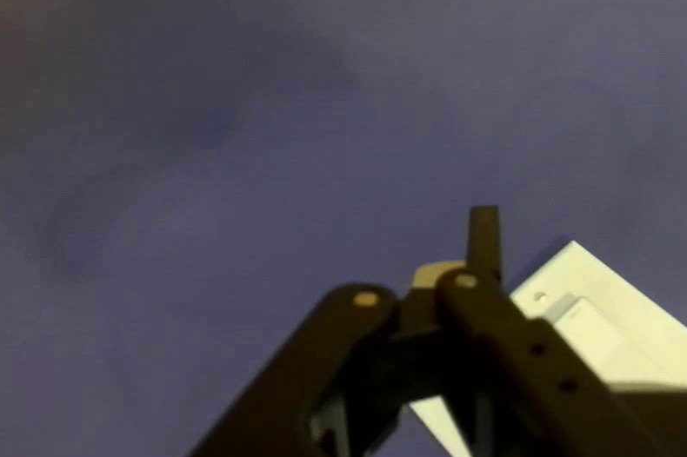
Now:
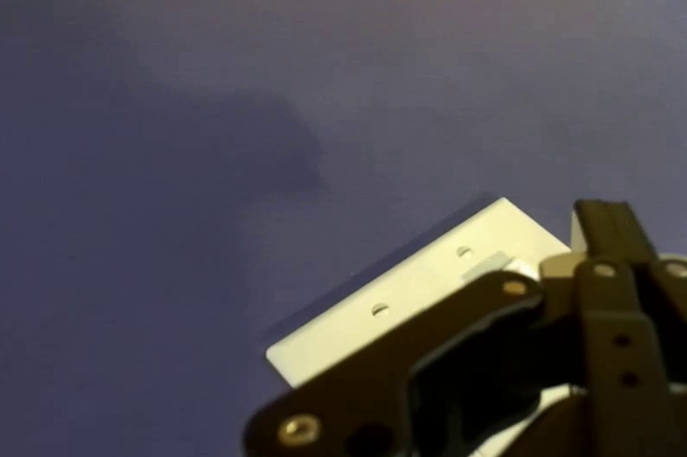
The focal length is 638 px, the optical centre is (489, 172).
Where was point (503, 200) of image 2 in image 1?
[573, 243]
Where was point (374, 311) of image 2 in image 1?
hidden
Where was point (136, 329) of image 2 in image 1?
hidden
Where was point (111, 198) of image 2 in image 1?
[291, 280]
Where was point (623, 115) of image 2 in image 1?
out of view
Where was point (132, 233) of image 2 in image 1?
[307, 307]
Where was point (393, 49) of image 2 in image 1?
[483, 99]
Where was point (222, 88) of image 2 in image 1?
[354, 168]
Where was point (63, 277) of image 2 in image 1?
[270, 346]
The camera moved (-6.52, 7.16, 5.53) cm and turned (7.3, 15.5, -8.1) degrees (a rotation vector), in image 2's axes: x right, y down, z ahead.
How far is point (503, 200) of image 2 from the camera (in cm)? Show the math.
Match in image 1: (573, 243)
Lens distortion: small
Without the rotation = (573, 243) rotated by (-7.3, -15.5, 8.1) degrees = (382, 327)
Disparity in y = 327 - 200 = 127 px
Pixels from centre = 327 - 172 = 155 px
Depth = (focal length * move down - pixels from centre * move ahead) / disparity = (638 * 7.16 - 155 * 5.53) / 127 = (4568.08 - 857.15) / 127 = 3710.93 / 127 = 29.2 cm
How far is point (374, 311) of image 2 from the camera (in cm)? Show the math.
Match in image 1: hidden, so can't triangulate
Estimated depth ~ 23.6 cm
